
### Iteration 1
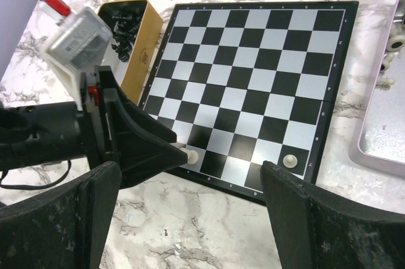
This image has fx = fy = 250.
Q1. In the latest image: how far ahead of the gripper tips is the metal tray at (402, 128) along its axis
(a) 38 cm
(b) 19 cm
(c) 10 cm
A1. c

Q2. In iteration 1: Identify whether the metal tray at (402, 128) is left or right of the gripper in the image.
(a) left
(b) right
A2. b


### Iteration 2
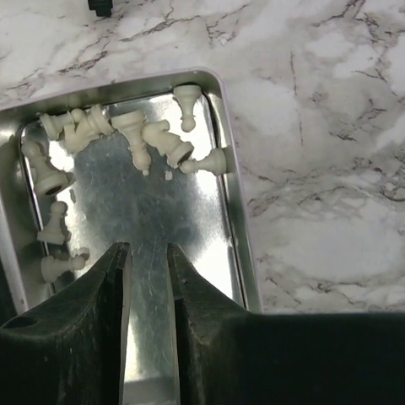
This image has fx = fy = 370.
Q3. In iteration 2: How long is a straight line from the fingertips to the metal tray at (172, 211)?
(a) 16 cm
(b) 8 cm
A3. b

